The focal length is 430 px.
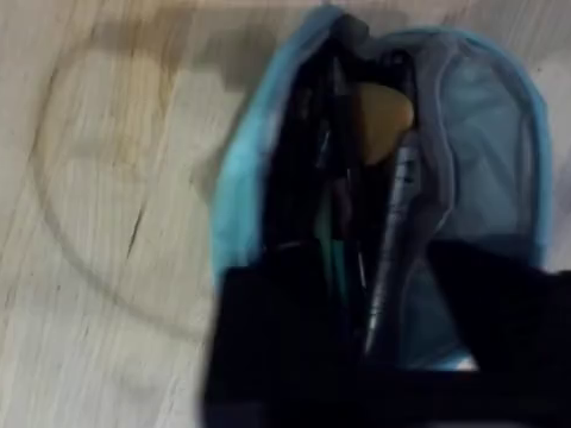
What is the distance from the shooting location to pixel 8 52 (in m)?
0.228

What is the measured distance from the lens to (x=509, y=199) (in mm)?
191

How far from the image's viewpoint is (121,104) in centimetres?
23.7

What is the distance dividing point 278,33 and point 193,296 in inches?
6.27

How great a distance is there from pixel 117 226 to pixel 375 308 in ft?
0.499

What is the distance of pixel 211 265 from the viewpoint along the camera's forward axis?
259mm

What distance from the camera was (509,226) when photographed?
0.188 meters

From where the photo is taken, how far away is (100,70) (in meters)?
0.233

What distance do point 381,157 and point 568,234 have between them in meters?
0.143

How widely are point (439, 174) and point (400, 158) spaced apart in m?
0.021

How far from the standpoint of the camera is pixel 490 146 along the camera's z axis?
178 millimetres

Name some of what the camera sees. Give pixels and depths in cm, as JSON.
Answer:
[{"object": "silvery grey pen", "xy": [390, 249], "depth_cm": 21.8}, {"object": "bag", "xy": [495, 142], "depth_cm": 17.7}]

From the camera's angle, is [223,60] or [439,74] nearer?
[439,74]

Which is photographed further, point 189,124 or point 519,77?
point 189,124

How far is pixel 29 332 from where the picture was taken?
260 millimetres

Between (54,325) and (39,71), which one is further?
(54,325)

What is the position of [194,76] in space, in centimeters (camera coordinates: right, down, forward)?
(-5.0, -7.5, 23.7)

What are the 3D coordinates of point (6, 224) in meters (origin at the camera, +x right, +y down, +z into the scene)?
(-0.160, 0.006, 0.246)
